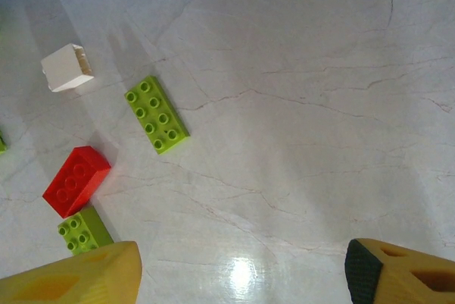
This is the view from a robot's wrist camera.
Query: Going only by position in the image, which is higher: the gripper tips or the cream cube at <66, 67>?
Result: the cream cube at <66, 67>
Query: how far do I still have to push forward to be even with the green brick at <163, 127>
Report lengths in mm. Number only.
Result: 169
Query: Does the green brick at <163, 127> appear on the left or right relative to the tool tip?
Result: left
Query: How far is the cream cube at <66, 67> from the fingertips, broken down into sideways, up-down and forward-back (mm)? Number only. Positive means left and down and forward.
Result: (160, -16, 204)
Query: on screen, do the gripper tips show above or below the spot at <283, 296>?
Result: above
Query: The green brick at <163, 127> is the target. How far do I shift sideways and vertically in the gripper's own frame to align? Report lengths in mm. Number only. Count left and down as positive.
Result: (67, 28)
